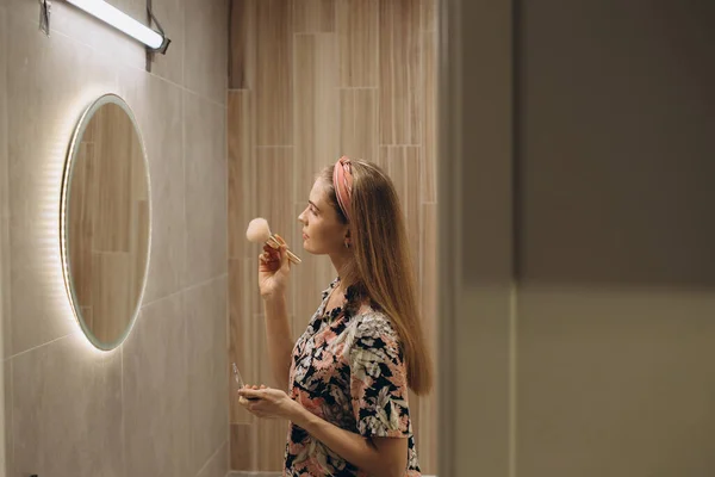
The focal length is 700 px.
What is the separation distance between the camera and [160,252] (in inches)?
91.8

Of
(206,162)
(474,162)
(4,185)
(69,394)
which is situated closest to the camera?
(474,162)

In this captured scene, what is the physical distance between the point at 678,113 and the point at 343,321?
1054 millimetres

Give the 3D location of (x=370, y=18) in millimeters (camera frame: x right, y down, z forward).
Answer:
(56, -985, 3119)

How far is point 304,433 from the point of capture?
154 centimetres

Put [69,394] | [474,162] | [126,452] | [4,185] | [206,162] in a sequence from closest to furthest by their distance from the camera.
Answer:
[474,162], [4,185], [69,394], [126,452], [206,162]

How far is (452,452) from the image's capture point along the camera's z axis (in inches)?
21.1

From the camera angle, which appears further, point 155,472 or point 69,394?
point 155,472

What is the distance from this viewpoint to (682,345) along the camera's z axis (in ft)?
1.77

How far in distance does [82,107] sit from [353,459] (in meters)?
1.09

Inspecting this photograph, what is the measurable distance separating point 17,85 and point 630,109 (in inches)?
52.0

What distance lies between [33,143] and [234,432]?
202 cm

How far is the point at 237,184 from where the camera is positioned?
10.5ft

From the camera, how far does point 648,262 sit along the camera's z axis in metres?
0.54

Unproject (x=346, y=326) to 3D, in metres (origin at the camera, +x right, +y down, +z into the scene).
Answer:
(-0.02, 0.19, 1.50)

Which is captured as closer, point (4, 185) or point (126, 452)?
point (4, 185)

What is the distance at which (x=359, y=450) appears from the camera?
55.9 inches

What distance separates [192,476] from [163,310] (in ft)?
2.46

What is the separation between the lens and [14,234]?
144 cm

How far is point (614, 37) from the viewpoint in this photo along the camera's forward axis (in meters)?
0.53

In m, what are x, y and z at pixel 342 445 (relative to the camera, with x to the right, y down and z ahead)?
(-0.03, 0.42, 1.42)

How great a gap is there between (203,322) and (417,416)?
1.07 meters

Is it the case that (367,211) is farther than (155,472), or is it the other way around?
(155,472)
